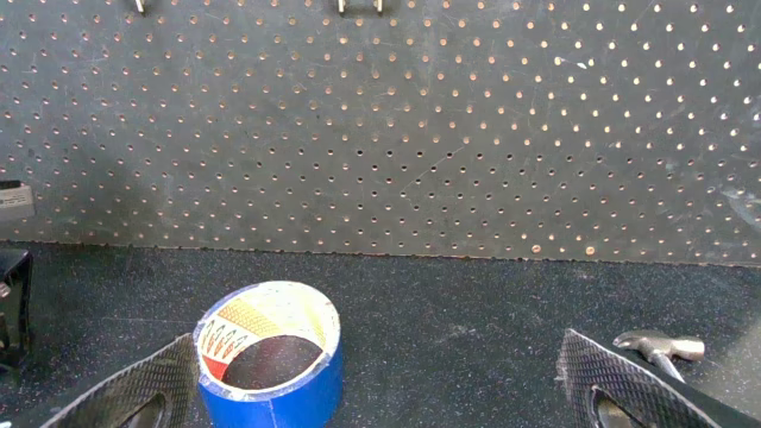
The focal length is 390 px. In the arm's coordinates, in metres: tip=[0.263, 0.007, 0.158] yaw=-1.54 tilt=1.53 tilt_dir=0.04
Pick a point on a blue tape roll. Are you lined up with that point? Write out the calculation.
Blue tape roll: pixel (270, 350)
Spot straight below the gripper: below the image
Error right in the image ≈ -0.080 m
Error up in the image ≈ 0.123 m
Image right, in the arm's axes = (cos(yaw), sin(yaw)) = (cos(-1.54), sin(-1.54)) = (0.031, -1.000)
Image up, in the arm's axes = (-sin(yaw), cos(yaw)) = (1.000, 0.031)
Move = error right · image right + error up · image up = -0.080 · (0.031, -1.000) + 0.123 · (1.000, 0.031) = (0.121, 0.084) m
New position = tip + move = (0.263, 0.007) + (0.121, 0.084) = (0.384, 0.091) m
Distance to move = √(0.121² + 0.084²) = 0.147 m
Lined up (within 0.02 m)? 0.147 ≥ 0.02, so no
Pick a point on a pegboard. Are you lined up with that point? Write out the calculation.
Pegboard: pixel (476, 132)
Spot straight below the gripper: below the image
Error right in the image ≈ 0.075 m
Error up in the image ≈ 0.245 m
Image right, in the arm's axes = (cos(yaw), sin(yaw)) = (cos(-1.54), sin(-1.54)) = (0.031, -1.000)
Image up, in the arm's axes = (-sin(yaw), cos(yaw)) = (1.000, 0.031)
Move = error right · image right + error up · image up = 0.075 · (0.031, -1.000) + 0.245 · (1.000, 0.031) = (0.247, -0.067) m
New position = tip + move = (0.263, 0.007) + (0.247, -0.067) = (0.510, -0.060) m
Distance to move = √(0.247² + (-0.067)²) = 0.256 m
Lined up (within 0.02 m)? 0.256 ≥ 0.02, so no
